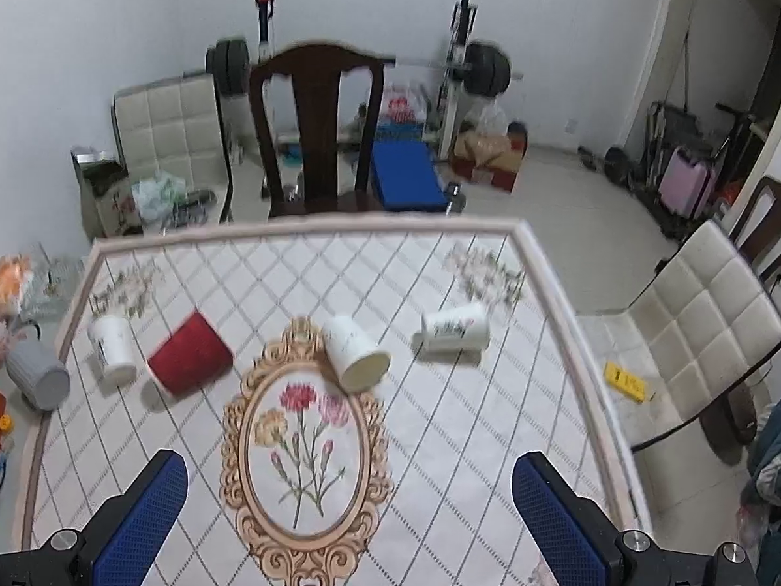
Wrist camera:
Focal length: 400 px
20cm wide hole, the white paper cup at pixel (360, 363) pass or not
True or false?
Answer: True.
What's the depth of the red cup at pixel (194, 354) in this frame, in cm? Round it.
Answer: It's roughly 50cm from the lens.
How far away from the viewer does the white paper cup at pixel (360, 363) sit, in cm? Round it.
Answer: Roughly 50cm from the viewpoint.
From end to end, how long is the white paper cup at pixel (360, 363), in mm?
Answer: Probably 104mm.
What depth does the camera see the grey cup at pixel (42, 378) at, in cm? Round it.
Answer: 46cm, roughly.
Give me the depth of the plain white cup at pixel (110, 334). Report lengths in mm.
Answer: 520mm from the camera.
